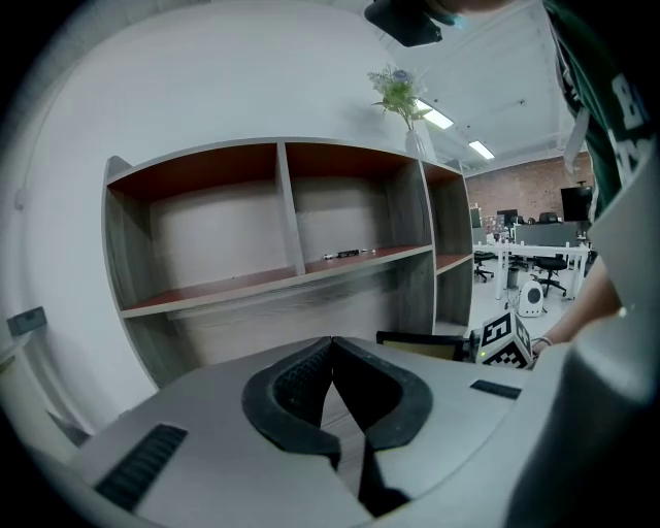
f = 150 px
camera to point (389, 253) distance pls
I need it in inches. Estimated at 12.4 inches.
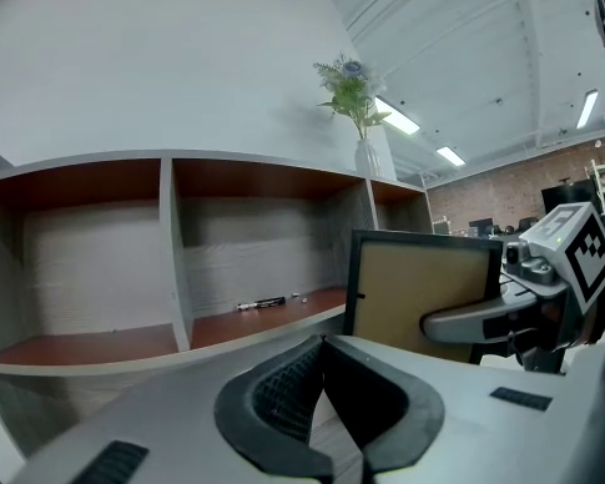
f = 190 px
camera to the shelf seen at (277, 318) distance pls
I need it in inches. Estimated at 10.8 inches.
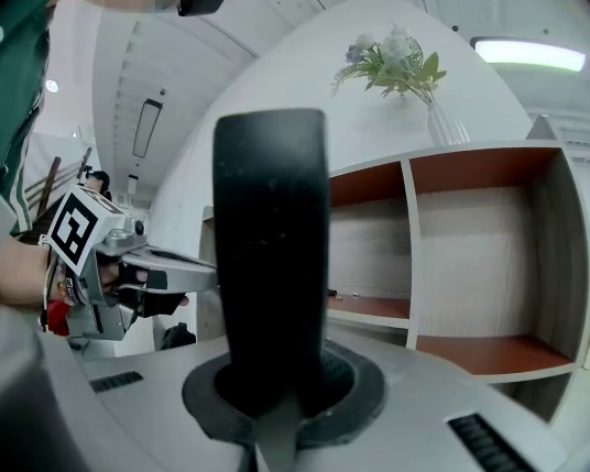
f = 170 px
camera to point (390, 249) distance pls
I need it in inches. Estimated at 12.9 inches.
